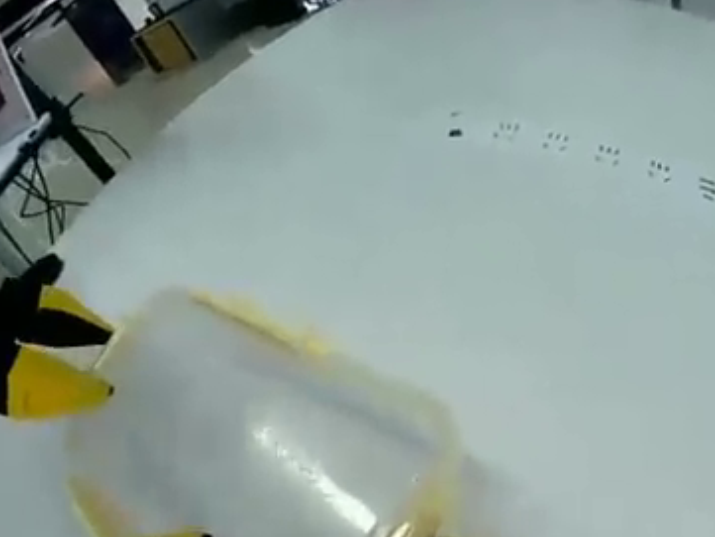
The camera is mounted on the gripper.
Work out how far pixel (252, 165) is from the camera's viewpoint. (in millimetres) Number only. 406
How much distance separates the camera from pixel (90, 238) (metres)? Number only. 0.451
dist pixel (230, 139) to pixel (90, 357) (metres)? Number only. 0.296
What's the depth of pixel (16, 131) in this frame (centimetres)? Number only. 50.4
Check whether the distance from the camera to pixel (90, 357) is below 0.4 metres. Yes
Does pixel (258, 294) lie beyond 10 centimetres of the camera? Yes
